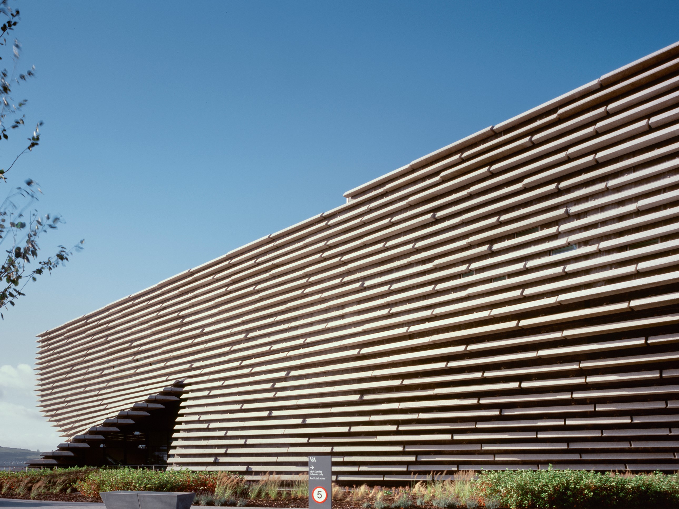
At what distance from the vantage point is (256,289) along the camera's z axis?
28851 mm

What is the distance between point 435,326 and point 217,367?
1276 centimetres

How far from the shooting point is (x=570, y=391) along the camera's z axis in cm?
1669

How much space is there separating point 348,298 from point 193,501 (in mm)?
9820

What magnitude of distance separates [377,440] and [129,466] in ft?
54.8

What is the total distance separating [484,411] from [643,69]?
9.43m

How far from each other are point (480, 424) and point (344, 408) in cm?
549

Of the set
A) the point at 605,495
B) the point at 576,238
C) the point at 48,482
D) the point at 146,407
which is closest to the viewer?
the point at 605,495

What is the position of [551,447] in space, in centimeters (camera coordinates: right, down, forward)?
(512, 469, 1658)

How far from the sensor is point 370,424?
21.3 m

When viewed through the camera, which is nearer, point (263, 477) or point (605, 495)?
point (605, 495)

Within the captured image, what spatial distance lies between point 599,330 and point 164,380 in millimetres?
21973

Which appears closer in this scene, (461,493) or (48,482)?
(461,493)

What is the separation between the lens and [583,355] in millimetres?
16655

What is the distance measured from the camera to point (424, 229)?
21.2 meters

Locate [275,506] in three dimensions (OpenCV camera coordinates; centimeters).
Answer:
(-141, 556, 1499)

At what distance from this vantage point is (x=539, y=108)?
59.9 ft

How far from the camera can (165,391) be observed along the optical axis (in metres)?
31.2

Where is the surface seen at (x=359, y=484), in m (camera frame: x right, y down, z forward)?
(0.61, 7.04, 20.84)

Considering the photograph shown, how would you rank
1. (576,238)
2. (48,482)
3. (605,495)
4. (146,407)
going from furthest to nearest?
1. (146,407)
2. (48,482)
3. (576,238)
4. (605,495)

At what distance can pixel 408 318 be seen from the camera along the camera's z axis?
68.5ft

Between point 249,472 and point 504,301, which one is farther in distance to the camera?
point 249,472

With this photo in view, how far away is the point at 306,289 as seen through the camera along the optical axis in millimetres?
25900
